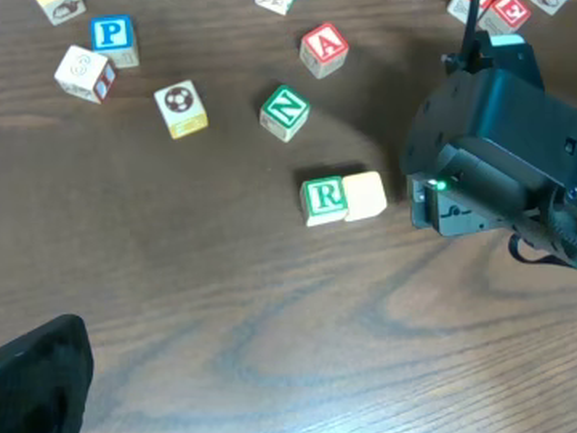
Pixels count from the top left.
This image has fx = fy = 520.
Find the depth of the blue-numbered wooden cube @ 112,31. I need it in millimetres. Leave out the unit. 404
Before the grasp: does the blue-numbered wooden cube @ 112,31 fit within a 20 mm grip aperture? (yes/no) No
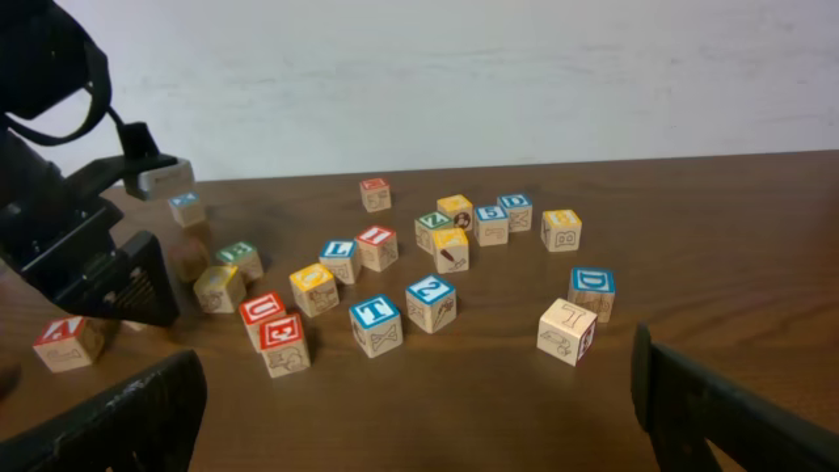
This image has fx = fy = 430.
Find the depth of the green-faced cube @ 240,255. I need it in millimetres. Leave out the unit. 406
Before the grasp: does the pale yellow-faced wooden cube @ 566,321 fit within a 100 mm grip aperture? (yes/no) Yes
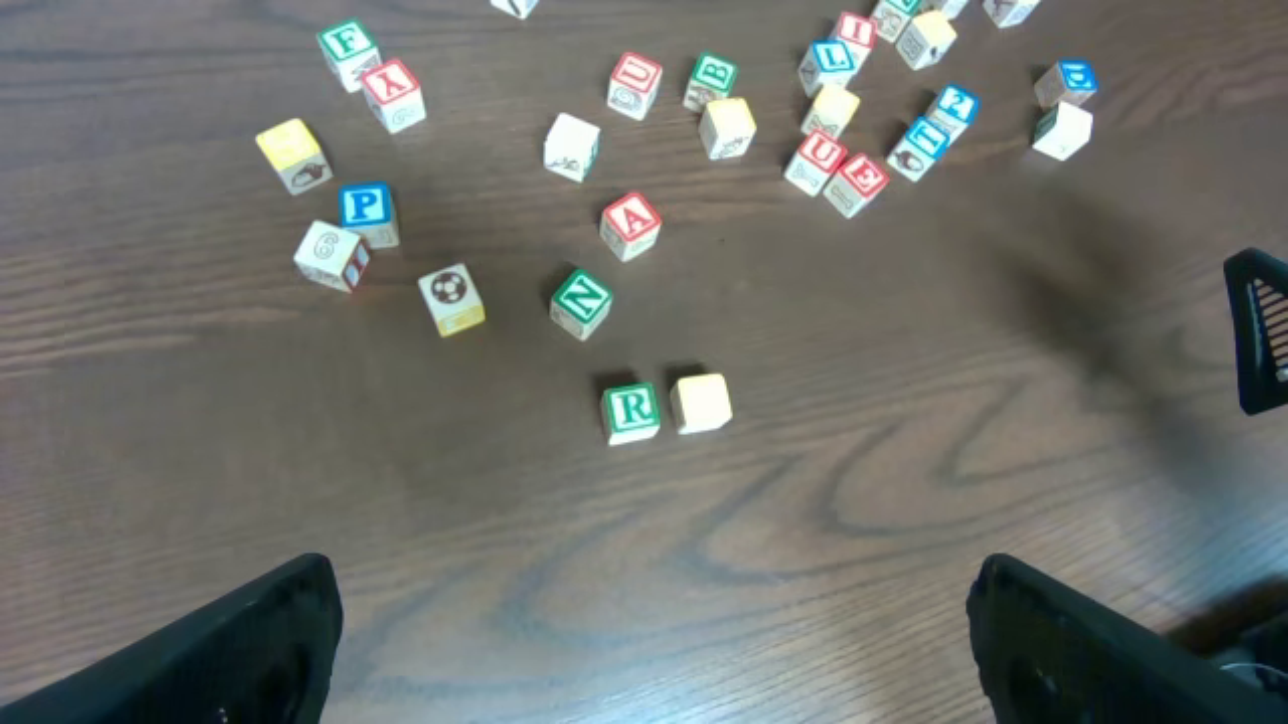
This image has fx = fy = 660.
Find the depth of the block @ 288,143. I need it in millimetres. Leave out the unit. 415
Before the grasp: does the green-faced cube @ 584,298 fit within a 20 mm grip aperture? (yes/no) No
